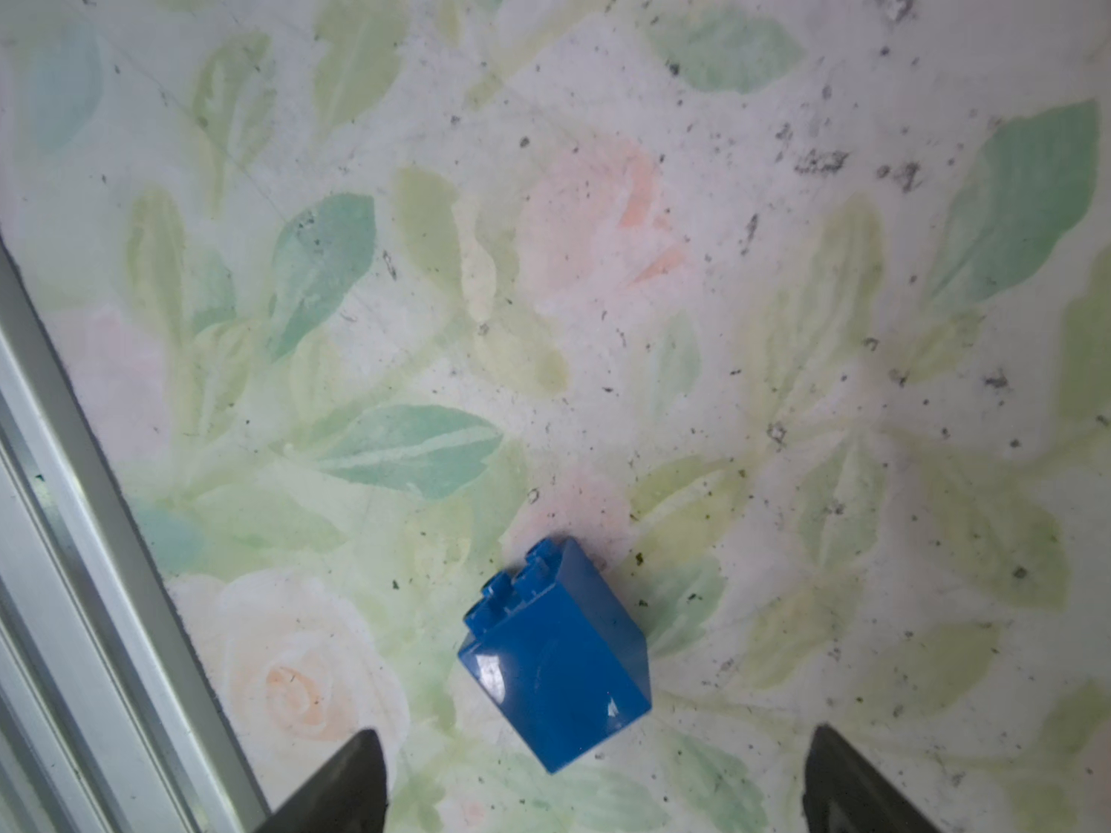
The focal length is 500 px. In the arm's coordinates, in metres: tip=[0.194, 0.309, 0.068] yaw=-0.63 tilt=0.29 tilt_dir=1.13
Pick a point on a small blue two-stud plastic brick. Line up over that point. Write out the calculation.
Small blue two-stud plastic brick: at (555, 644)
Where the gripper would land: (603, 675)
Gap right in the picture ≈ -0.012 m
Gap up in the picture ≈ 0.008 m
Picture right, in the arm's axes = (cos(yaw), sin(yaw)) = (cos(-0.63), sin(-0.63)) = (0.808, -0.589)
Picture up, in the arm's axes = (-sin(yaw), cos(yaw)) = (0.589, 0.808)
Move = gap right * picture right + gap up * picture up = -0.012 * (0.808, -0.589) + 0.008 * (0.589, 0.808) = (-0.005, 0.014) m
Target = tip + move = (0.194, 0.309) + (-0.005, 0.014) = (0.189, 0.323) m
Distance to move = sqrt((-0.005)^2 + 0.014^2) = 0.015 m
Lined up before the move (within 0.02 m)? 0.015 < 0.02, so yes
